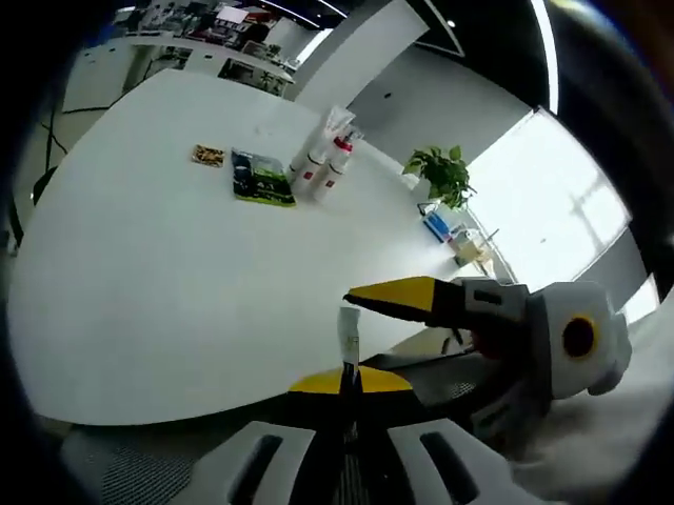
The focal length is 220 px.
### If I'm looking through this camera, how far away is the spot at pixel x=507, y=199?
Maybe 181.4 cm.

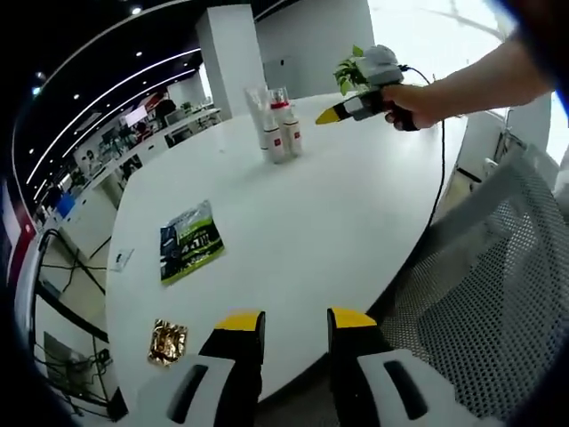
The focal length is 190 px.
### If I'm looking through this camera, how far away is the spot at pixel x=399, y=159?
Maybe 35.3 cm.

